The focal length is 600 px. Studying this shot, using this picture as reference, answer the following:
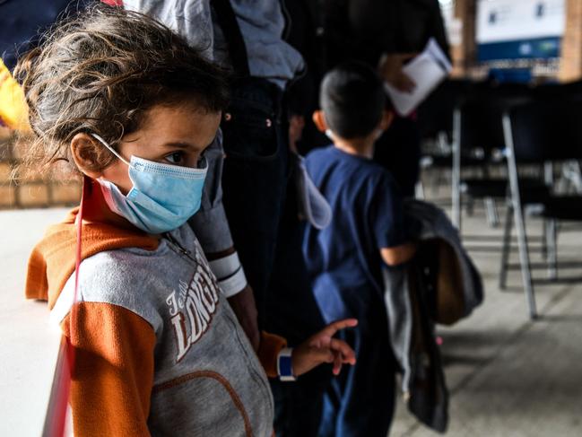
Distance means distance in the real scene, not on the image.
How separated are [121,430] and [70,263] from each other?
7.4 inches

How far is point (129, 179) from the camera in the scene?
2.36ft

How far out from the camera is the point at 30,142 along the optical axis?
0.76m

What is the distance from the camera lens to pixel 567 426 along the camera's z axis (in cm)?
191

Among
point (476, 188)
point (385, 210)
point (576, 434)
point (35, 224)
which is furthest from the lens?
point (476, 188)

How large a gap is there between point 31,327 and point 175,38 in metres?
0.39

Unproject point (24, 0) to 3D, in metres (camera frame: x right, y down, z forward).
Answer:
(-0.37, -0.31, 0.84)

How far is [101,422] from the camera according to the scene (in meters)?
0.58

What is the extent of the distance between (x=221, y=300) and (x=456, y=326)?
208 cm

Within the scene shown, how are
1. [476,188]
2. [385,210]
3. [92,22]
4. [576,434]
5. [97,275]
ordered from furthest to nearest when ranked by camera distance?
[476,188] > [576,434] > [385,210] > [92,22] > [97,275]

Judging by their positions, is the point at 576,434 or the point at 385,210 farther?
the point at 576,434

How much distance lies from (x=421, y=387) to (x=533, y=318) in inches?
54.0

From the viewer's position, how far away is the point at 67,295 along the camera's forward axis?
0.63m

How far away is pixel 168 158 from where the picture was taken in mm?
729

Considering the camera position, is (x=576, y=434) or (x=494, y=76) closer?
(x=576, y=434)

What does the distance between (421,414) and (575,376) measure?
0.91 meters

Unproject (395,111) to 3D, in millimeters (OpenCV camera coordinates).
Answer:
(380, -386, 2164)

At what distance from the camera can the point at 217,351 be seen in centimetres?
75

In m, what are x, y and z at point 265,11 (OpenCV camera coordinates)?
(-0.04, -0.35, 1.02)

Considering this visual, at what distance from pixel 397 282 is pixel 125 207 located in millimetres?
1017

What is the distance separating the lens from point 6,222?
1.17 m

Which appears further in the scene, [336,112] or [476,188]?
[476,188]

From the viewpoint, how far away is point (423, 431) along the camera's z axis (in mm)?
1905
